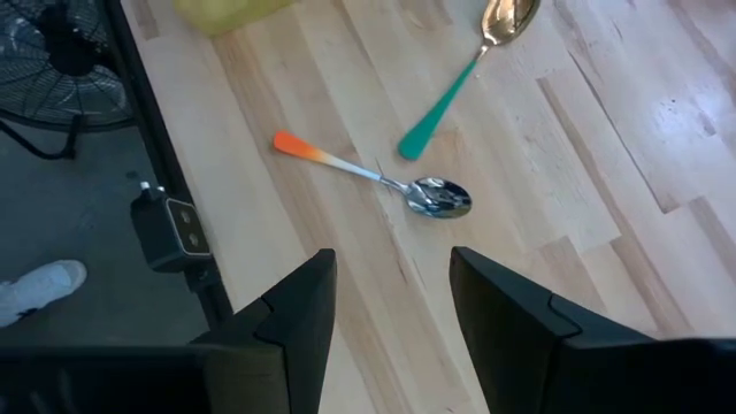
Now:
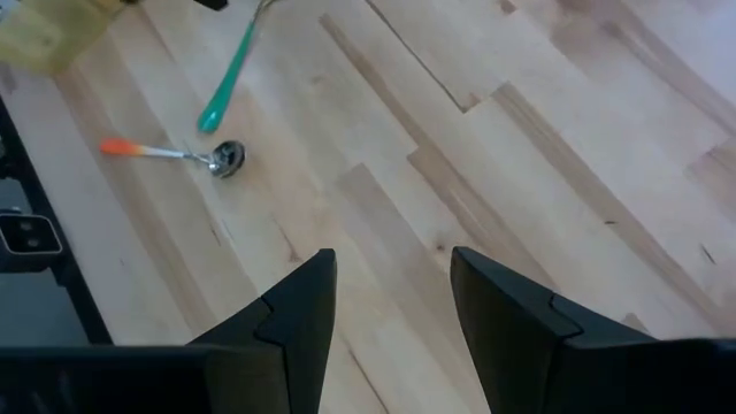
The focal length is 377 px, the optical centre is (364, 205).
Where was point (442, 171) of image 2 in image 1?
[639, 263]
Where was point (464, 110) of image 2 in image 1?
[664, 211]
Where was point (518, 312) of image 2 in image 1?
on the gripper
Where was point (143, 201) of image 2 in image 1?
[316, 216]
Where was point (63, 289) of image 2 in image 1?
[195, 296]
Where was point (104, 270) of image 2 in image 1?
[254, 285]
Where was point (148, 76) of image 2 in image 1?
[340, 76]
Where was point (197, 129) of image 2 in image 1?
[394, 153]
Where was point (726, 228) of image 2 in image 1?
out of view
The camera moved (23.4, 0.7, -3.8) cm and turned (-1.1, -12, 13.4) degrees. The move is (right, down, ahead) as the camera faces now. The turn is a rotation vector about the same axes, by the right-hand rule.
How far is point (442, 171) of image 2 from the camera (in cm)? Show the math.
Match in image 1: (639, 263)
Lens distortion: small
Corrected for the turn = (639, 263) rotated by (1.1, 12, -13.4) degrees = (790, 178)
Parallax in x = 790 - 442 = 348 px
Pixels from centre = 790 - 364 = 426 px
Depth = (focal length · move right - pixels from centre · move ahead) / parallax = (377 · 23.4 - 426 · (-3.8)) / 348 = (8821.8 - (-1618.8)) / 348 = 10440.6 / 348 = 30.0 cm
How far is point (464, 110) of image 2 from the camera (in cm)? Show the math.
Match in image 1: (664, 211)
Lens distortion: small
Corrected for the turn = (664, 211) rotated by (1.1, 12, -13.4) degrees = (812, 108)
Parallax in x = 812 - 464 = 348 px
Pixels from centre = 812 - 364 = 448 px
Depth = (focal length · move right - pixels from centre · move ahead) / parallax = (377 · 23.4 - 448 · (-3.8)) / 348 = (8821.8 - (-1702.4)) / 348 = 10524.2 / 348 = 30.2 cm
